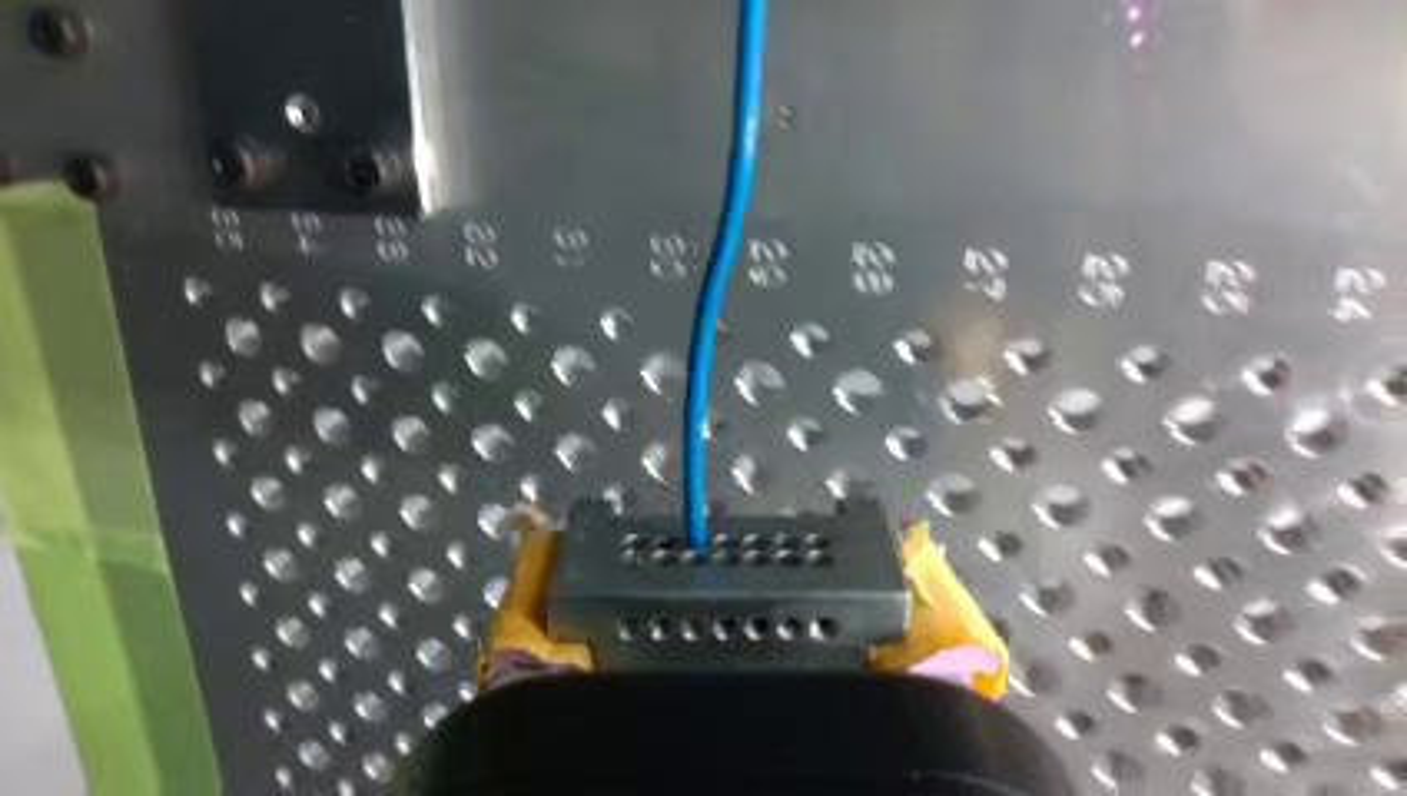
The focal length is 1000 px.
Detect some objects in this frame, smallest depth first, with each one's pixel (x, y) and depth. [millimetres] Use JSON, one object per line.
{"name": "black metal plate", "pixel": [287, 87], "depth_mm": 198}
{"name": "green tape", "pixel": [74, 472], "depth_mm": 257}

